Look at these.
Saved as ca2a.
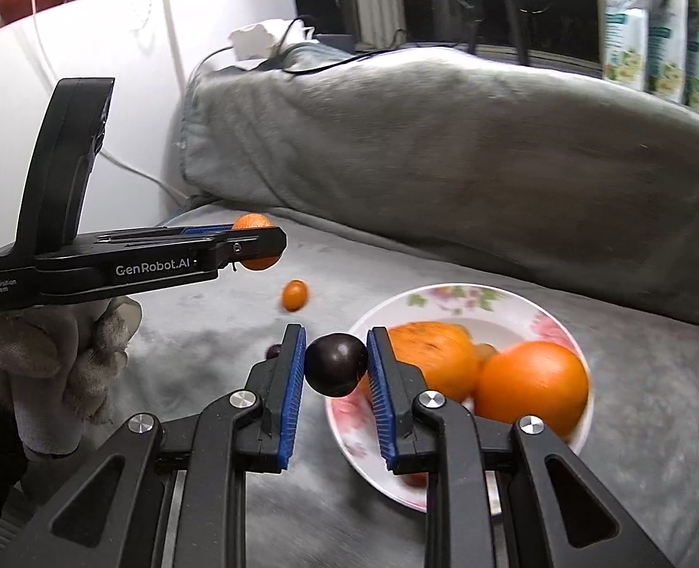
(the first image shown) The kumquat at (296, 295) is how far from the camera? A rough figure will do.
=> 30 cm from the camera.
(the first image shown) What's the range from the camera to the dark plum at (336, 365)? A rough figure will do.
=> It's 12 cm away.
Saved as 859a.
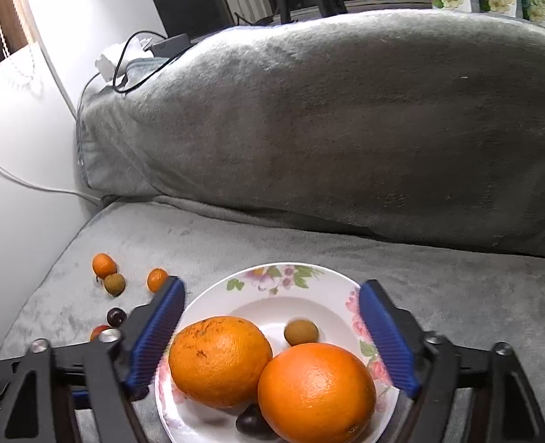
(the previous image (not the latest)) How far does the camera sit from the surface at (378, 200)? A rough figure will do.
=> Its depth is about 34 cm.
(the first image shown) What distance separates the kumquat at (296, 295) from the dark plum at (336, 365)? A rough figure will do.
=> Around 19 cm.
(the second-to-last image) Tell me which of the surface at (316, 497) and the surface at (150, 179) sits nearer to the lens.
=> It looks like the surface at (316, 497) is nearer.
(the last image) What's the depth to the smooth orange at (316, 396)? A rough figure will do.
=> I'd say 11 cm.
